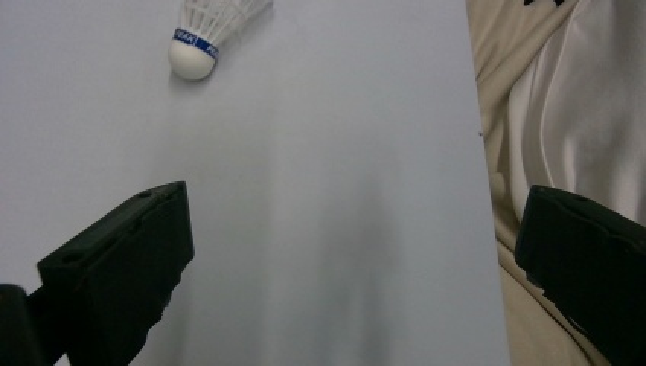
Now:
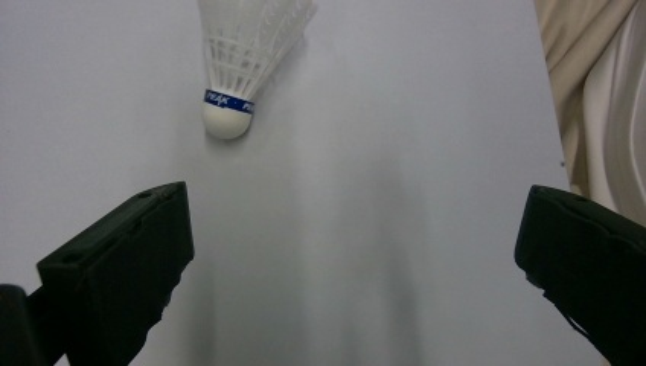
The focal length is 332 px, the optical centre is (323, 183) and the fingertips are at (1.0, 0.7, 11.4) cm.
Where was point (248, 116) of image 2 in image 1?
[212, 60]
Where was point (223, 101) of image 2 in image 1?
[189, 39]
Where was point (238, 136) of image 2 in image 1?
[201, 78]
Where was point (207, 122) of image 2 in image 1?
[174, 59]
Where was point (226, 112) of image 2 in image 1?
[192, 50]
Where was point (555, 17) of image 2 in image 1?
[490, 36]
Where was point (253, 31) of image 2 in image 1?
out of view
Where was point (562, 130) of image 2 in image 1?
[491, 127]
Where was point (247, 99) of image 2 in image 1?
[213, 44]
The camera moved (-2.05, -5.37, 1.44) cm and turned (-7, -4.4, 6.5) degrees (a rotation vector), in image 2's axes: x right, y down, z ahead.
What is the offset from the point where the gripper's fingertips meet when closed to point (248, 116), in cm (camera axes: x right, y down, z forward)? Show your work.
Same point in image 1: (212, 60)
Lens distortion: small
Corrected for the turn = (212, 60) rotated by (7, 4.4, -6.5) degrees = (219, 28)
Disparity in y = 28 − 116 = -88 px
Pixels from centre = 28 − 183 = -155 px
Depth = (focal length × move down − pixels from centre × move ahead) ÷ disparity = (332 × (-5.37) − (-155) × 1.44) ÷ (-88) = (-1782.84 − (-223.2)) ÷ (-88) = -1559.64 ÷ (-88) = 17.7 cm
Right of the camera = (x − centre x) × depth ÷ focal length = (248 − 323) × 17.7 ÷ 332 = -4.0 cm
Down from the camera = (y − centre y) × depth ÷ focal length = (116 − 183) × 17.7 ÷ 332 = -3.6 cm
Offset = (right, down, depth) − fingertips = (-4.0, -3.6, 17.7) − (1.0, 0.7, 11.4) = (-5.0, -4.3, 6.3) cm
If I closed now, would that point be between the fingertips? no
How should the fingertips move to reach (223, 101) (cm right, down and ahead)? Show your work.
Same point in image 1: (189, 39)
Lens distortion: small
Corrected for the turn = (189, 39) rotated by (7, 4.4, -6.5) degrees = (193, 9)
Disparity in y = 9 − 101 = -92 px
Pixels from centre = 9 − 183 = -174 px
Depth = (focal length × move down − pixels from centre × move ahead) ÷ disparity = (332 × (-5.37) − (-174) × 1.44) ÷ (-92) = (-1782.84 − (-250.56)) ÷ (-92) = -1532.28 ÷ (-92) = 16.7 cm
Right of the camera = (x − centre x) × depth ÷ focal length = (223 − 323) × 16.7 ÷ 332 = -5.0 cm
Down from the camera = (y − centre y) × depth ÷ focal length = (101 − 183) × 16.7 ÷ 332 = -4.1 cm
Offset = (right, down, depth) − fingertips = (-5.0, -4.1, 16.7) − (1.0, 0.7, 11.4) = (-6.0, -4.8, 5.3) cm
If I closed now, would that point be between the fingertips? no
